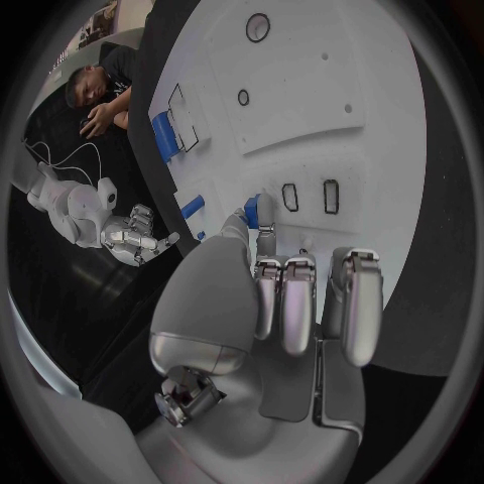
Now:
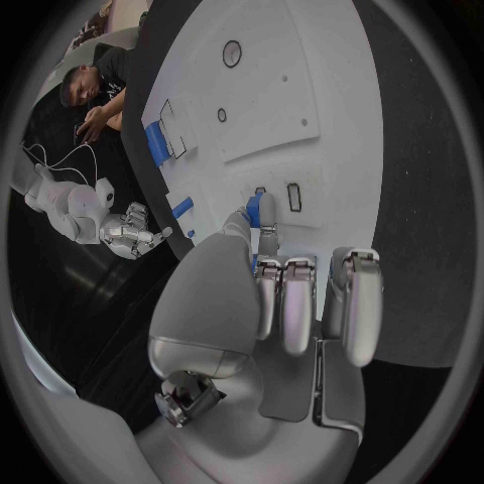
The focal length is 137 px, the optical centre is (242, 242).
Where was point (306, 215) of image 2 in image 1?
[343, 218]
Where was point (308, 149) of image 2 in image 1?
[348, 141]
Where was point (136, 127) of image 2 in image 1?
[142, 120]
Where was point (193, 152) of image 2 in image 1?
[206, 144]
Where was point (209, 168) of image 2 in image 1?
[224, 162]
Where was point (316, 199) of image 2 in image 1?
[356, 200]
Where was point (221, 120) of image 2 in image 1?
[242, 104]
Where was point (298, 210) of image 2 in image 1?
[335, 212]
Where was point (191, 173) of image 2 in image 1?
[202, 169]
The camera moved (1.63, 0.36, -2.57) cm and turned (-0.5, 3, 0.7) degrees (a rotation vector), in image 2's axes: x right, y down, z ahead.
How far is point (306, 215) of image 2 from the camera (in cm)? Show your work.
Same point in image 1: (343, 218)
Lens distortion: too large to triangulate
Depth ≈ 12.8 cm
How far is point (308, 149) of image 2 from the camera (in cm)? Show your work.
Same point in image 1: (348, 141)
Lens distortion: too large to triangulate
Depth ≈ 10.2 cm
